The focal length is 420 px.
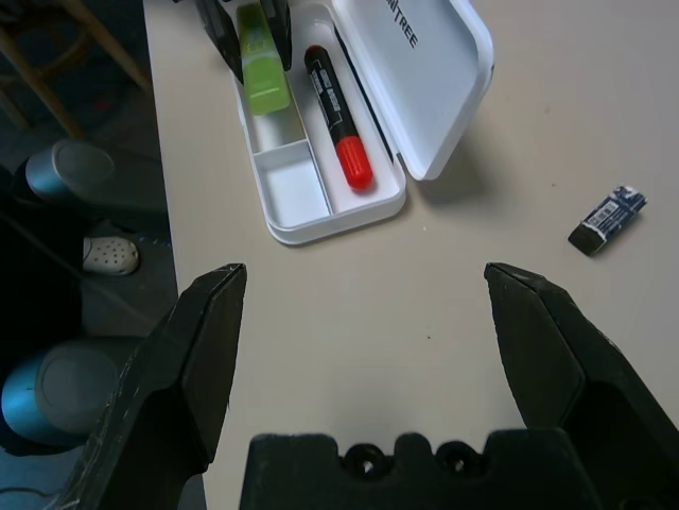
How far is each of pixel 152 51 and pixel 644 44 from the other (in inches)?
14.32

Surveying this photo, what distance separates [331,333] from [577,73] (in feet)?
0.792

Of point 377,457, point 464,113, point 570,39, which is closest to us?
point 377,457

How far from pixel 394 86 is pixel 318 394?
0.186 metres

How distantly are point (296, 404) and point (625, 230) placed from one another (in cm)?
20.0

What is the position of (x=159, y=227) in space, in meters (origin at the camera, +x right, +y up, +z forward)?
(-0.215, 0.032, 0.514)

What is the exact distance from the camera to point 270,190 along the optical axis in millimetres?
259

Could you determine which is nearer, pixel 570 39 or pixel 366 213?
pixel 366 213

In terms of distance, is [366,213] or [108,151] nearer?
[366,213]

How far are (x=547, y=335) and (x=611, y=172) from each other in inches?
8.12

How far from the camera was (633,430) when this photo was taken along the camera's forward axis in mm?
69

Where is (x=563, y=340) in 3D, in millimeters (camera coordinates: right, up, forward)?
(46, -17, 83)

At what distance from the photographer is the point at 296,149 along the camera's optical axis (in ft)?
0.869

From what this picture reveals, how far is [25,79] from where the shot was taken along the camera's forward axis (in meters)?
1.122

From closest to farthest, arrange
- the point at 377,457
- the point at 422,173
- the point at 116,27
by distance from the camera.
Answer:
the point at 377,457 → the point at 422,173 → the point at 116,27

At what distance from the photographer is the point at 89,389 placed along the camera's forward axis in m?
0.344

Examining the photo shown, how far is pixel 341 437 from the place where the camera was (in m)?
0.196

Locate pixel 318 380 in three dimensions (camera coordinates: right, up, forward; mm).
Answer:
(-8, -63, 209)

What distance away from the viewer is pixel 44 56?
1.300m

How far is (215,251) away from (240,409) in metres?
0.092

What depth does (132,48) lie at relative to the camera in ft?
4.634

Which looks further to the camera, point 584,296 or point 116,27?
point 116,27

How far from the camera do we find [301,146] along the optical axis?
265 millimetres
